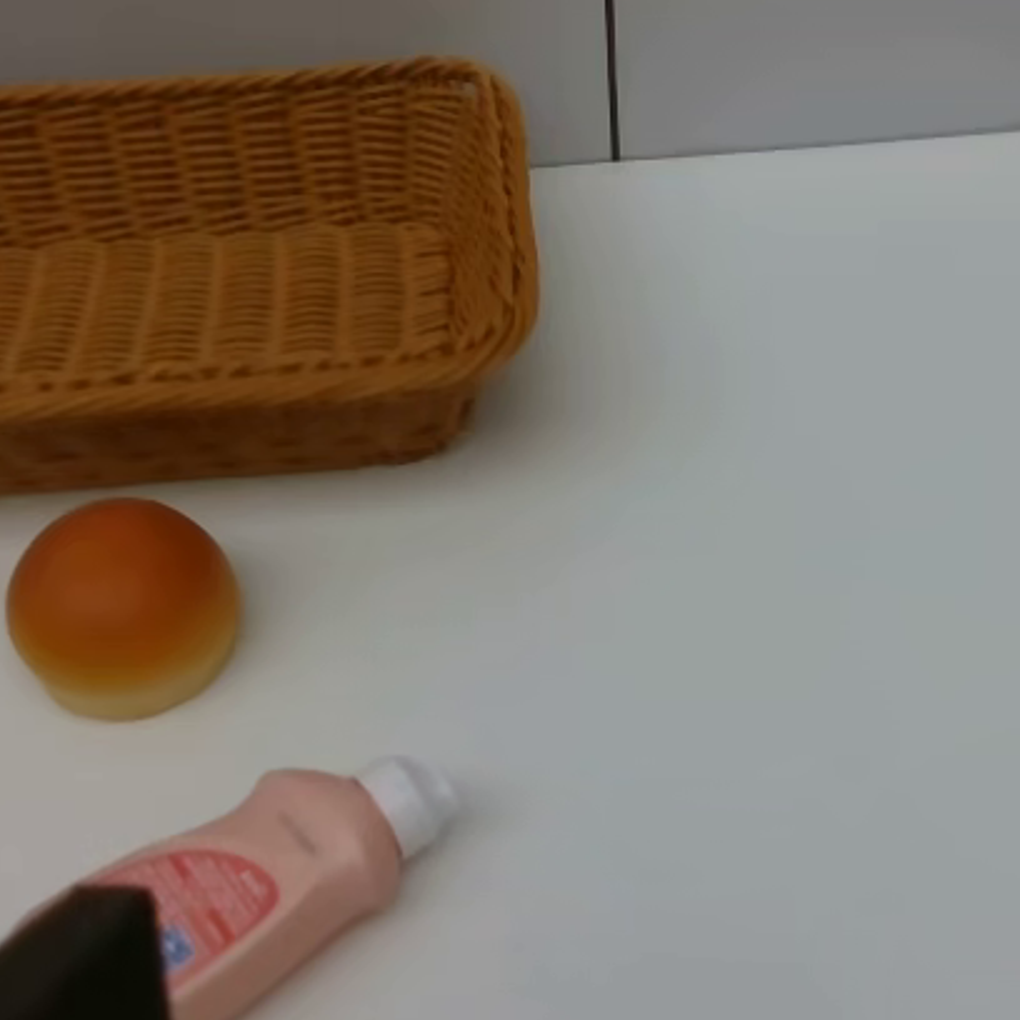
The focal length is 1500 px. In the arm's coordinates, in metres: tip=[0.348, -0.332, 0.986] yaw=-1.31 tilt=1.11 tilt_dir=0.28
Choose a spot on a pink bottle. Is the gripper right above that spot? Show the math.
Pink bottle: pixel (261, 886)
Where the gripper would land: below the image
Offset right in the image ~ -0.111 m
Offset up in the image ~ 0.139 m
Image right, in the arm's axes = (cos(yaw), sin(yaw)) = (cos(-1.31), sin(-1.31)) = (0.258, -0.966)
Image up, in the arm's axes = (-sin(yaw), cos(yaw)) = (0.966, 0.258)
Move = offset right * image right + offset up * image up = -0.111 * (0.258, -0.966) + 0.139 * (0.966, 0.258) = (0.106, 0.143) m
New position = tip + move = (0.348, -0.332) + (0.106, 0.143) = (0.454, -0.189) m
Length of the move = sqrt(0.106**2 + 0.143**2) = 0.178 m
Lined up (within 0.02 m)? 0.178 >= 0.02, so no
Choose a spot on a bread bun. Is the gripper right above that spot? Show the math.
Bread bun: pixel (121, 593)
Where the gripper would land: below the image
Offset right in the image ~ -0.166 m
Offset up in the image ~ 0.235 m
Image right, in the arm's axes = (cos(yaw), sin(yaw)) = (cos(-1.31), sin(-1.31)) = (0.258, -0.966)
Image up, in the arm's axes = (-sin(yaw), cos(yaw)) = (0.966, 0.258)
Move = offset right * image right + offset up * image up = -0.166 * (0.258, -0.966) + 0.235 * (0.966, 0.258) = (0.184, 0.221) m
New position = tip + move = (0.348, -0.332) + (0.184, 0.221) = (0.532, -0.111) m
Length of the move = sqrt(0.184**2 + 0.221**2) = 0.288 m
Lined up (within 0.02 m)? 0.288 >= 0.02, so no
